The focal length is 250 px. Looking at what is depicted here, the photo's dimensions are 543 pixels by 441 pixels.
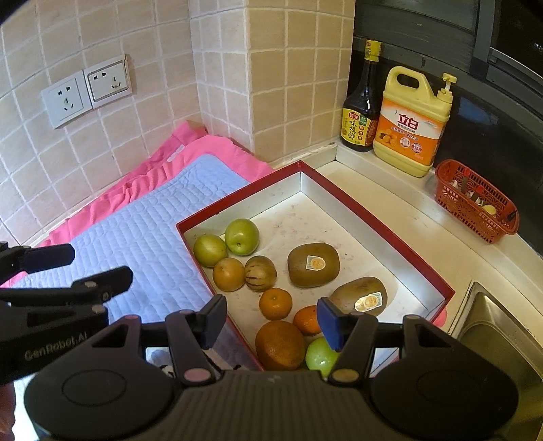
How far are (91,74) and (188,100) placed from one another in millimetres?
231

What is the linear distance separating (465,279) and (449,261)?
4.9 centimetres

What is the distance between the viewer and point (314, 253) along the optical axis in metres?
0.305

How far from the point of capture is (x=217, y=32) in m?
0.317

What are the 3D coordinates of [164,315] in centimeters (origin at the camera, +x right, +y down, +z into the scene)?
(-14.8, 10.1, 31.1)

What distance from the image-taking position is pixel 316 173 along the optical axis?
0.374m

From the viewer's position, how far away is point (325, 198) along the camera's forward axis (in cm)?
38.9

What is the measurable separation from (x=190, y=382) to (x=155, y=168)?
1.706 feet

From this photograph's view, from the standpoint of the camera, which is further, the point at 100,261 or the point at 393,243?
the point at 100,261

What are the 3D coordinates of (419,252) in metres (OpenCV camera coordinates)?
(0.271, 0.022, 0.415)

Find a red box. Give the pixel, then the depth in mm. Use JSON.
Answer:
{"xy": [305, 221], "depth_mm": 402}

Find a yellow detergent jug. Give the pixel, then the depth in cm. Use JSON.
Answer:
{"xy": [412, 126], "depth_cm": 41.9}

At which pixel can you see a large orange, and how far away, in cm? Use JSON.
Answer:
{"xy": [280, 344], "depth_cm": 24.5}

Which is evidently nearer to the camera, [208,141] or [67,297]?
[67,297]

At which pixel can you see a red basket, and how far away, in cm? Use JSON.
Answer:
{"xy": [475, 200], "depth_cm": 37.5}

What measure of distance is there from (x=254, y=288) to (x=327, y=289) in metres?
0.097

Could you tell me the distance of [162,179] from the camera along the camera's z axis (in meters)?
0.485

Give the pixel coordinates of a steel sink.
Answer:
(492, 326)

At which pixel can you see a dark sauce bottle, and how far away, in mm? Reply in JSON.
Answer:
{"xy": [361, 112], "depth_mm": 480}

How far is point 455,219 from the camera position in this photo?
1.381 ft

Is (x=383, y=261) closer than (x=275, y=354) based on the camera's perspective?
No

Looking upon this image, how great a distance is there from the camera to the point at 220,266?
12.53 inches

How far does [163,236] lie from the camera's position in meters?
0.402
